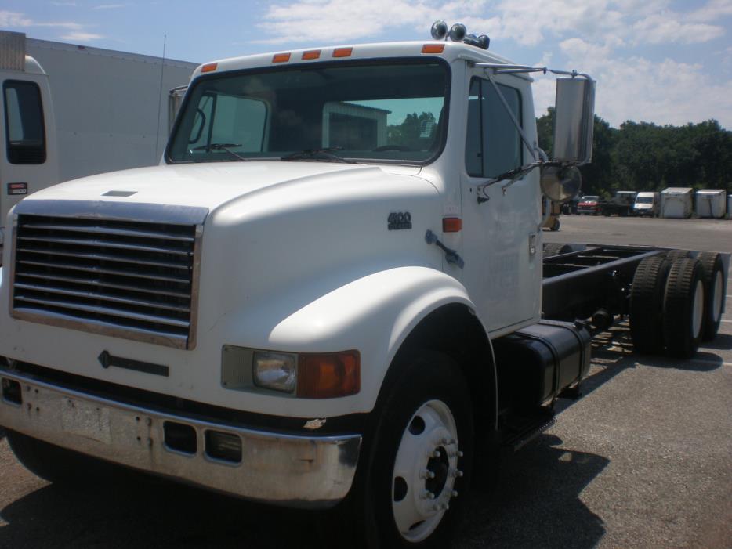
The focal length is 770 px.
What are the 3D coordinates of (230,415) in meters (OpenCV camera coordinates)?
(-0.51, 0.52, 2.85)

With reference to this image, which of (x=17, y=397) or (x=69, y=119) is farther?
(x=69, y=119)

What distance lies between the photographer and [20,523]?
3.75m

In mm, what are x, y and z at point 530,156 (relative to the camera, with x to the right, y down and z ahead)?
(1016, -732, 4746)

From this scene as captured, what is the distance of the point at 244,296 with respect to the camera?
2838 millimetres

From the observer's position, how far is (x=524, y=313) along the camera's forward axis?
4730mm

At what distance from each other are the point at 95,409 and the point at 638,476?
3.24 metres

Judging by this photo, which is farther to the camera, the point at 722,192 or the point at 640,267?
the point at 722,192

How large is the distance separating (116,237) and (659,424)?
4.26m

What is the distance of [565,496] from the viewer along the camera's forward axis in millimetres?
4316

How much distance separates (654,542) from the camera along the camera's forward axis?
376 centimetres

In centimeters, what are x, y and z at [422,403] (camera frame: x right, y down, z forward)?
(23, 54, 320)

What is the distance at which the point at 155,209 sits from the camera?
9.67 ft

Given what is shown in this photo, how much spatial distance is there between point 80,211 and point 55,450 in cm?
150

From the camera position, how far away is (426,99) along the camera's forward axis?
4047mm

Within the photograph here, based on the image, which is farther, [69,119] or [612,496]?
[69,119]

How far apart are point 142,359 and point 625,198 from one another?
2593 inches

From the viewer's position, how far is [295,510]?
125 inches

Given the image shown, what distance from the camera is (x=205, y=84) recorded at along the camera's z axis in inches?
187

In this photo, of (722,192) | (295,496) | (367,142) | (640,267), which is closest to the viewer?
(295,496)

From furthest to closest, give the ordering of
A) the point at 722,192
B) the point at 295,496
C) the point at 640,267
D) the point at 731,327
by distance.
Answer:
the point at 722,192 → the point at 731,327 → the point at 640,267 → the point at 295,496

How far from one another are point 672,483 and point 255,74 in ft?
11.3

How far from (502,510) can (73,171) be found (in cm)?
816
